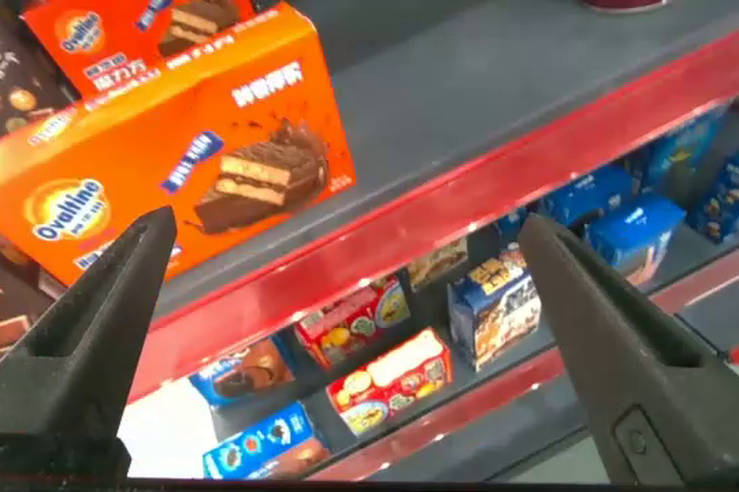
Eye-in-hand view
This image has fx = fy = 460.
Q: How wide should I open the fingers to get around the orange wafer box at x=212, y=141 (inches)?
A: Approximately 4 in
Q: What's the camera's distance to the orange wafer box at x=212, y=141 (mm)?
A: Approximately 212 mm
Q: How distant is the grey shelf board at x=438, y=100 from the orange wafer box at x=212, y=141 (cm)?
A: Approximately 17 cm
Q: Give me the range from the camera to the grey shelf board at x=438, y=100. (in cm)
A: Approximately 30 cm
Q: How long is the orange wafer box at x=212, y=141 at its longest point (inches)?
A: Approximately 6 in
